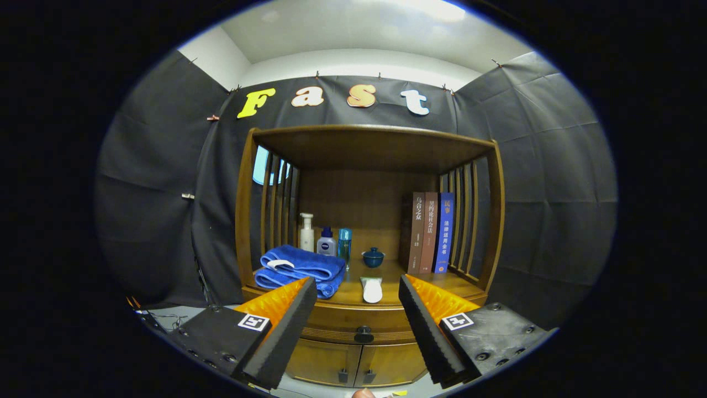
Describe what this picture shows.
A fisheye view shows two gripper jaws in front of a wooden cabinet holding bottles, a blue towel, a small pot and books, with dark curtains and colourful letters behind it.
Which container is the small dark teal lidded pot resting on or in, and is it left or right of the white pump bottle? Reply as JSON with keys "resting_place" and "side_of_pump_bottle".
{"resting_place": "wooden cabinet shelf", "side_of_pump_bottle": "right"}
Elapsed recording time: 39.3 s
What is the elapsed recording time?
39.3 s
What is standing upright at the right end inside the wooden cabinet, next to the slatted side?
A row of thick books
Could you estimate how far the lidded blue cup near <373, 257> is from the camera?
~52.0 centimetres.
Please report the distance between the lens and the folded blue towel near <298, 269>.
~34.7 centimetres.
